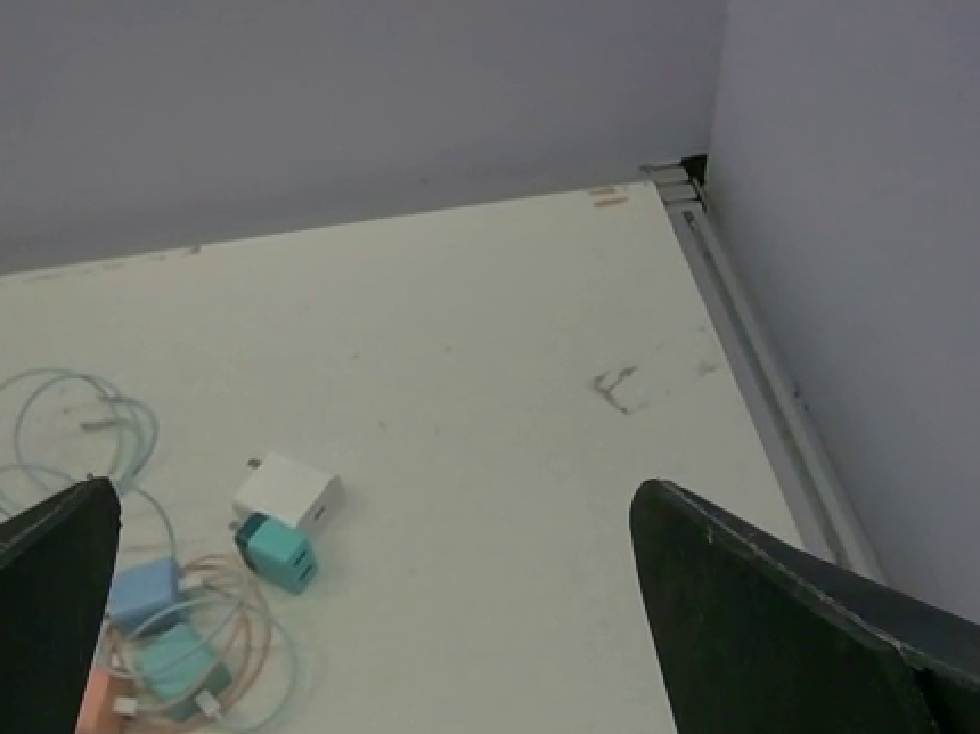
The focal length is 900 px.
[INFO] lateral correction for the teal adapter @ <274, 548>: left
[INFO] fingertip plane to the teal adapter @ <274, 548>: 21 cm
